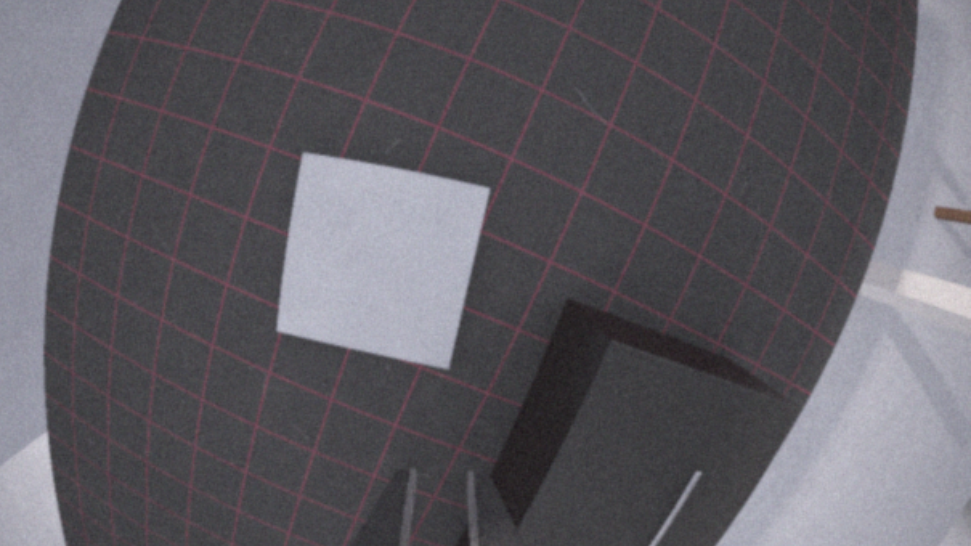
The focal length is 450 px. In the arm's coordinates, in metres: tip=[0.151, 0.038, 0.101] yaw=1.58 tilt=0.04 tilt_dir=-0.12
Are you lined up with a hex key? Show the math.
Hex key: at (665, 527)
Where the gripper would land: (447, 343)
Gap right in the picture ≈ 0.113 m
Gap up in the picture ≈ -0.073 m
Picture right, in the arm's axes = (cos(yaw), sin(yaw)) = (cos(1.58), sin(1.58)) = (-0.009, 1.000)
Picture up, in the arm's axes = (-sin(yaw), cos(yaw)) = (-1.000, -0.009)
Move = gap right × picture right + gap up × picture up = 0.113 × (-0.009, 1.000) + (-0.073) × (-1.000, -0.009) = (0.072, 0.114) m
Target = tip + move = (0.151, 0.038) + (0.072, 0.114) = (0.223, 0.152) m
Length of the move = √(0.072² + 0.114²) = 0.135 m
Lined up (within 0.02 m)? 0.135 ≥ 0.02, so no
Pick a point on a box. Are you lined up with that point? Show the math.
Box: at (625, 469)
Where the gripper would land: (447, 343)
Gap right in the picture ≈ 0.082 m
Gap up in the picture ≈ -0.036 m
Picture right, in the arm's axes = (cos(yaw), sin(yaw)) = (cos(1.58), sin(1.58)) = (-0.009, 1.000)
Picture up, in the arm's axes = (-sin(yaw), cos(yaw)) = (-1.000, -0.009)
Move = gap right × picture right + gap up × picture up = 0.082 × (-0.009, 1.000) + (-0.036) × (-1.000, -0.009) = (0.035, 0.082) m
Target = tip + move = (0.151, 0.038) + (0.035, 0.082) = (0.186, 0.120) m
Length of the move = √(0.035² + 0.082²) = 0.089 m
Lined up (within 0.02 m)? 0.089 ≥ 0.02, so no
